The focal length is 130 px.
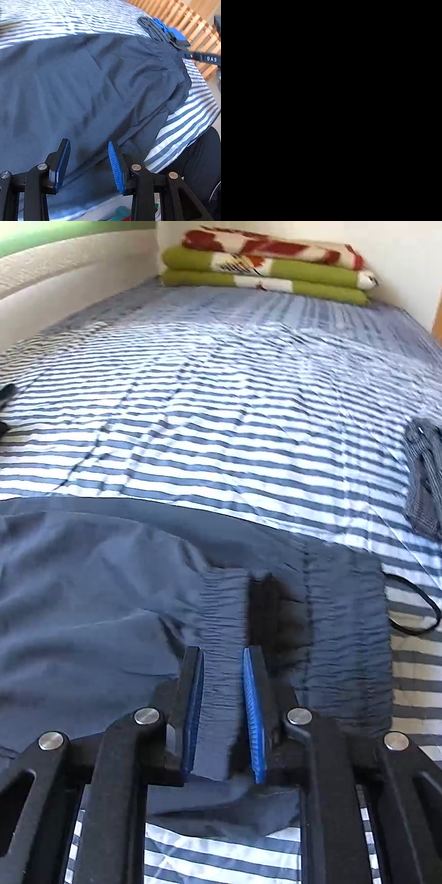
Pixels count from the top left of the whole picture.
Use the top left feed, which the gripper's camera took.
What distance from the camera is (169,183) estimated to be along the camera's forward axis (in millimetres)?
63

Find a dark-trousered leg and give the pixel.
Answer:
(198,164)

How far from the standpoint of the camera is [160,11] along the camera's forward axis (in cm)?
75.7

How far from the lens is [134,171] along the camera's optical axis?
7.4 cm

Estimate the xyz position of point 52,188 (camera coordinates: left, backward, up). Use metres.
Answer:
(0.031, -0.057, -0.045)

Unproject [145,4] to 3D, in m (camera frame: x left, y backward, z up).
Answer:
(-0.379, -0.831, 0.939)

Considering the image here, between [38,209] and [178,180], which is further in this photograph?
[178,180]

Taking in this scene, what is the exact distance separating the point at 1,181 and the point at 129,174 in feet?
0.263

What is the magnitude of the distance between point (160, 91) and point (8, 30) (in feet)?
1.353

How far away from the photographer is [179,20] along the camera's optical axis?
2.220ft

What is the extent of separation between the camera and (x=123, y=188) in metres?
0.065

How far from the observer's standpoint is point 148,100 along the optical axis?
9.39 inches

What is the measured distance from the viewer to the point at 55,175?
0.064 metres

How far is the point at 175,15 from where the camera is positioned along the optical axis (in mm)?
675

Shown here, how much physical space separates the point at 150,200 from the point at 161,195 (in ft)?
0.073

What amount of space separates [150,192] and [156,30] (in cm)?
62.5

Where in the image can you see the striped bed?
(55,10)

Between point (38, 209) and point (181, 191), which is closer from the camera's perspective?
point (38, 209)
